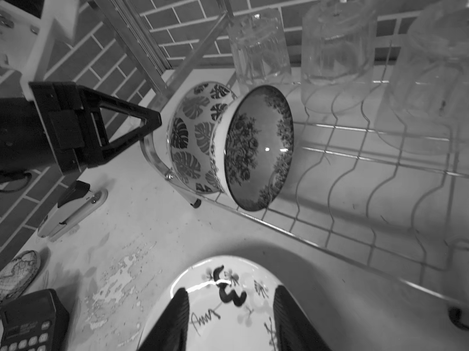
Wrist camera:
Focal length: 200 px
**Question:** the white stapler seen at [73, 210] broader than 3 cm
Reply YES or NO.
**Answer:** YES

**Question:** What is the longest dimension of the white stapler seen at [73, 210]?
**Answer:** 14.1 cm

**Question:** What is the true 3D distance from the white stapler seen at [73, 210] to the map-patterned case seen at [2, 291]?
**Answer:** 17.2 cm

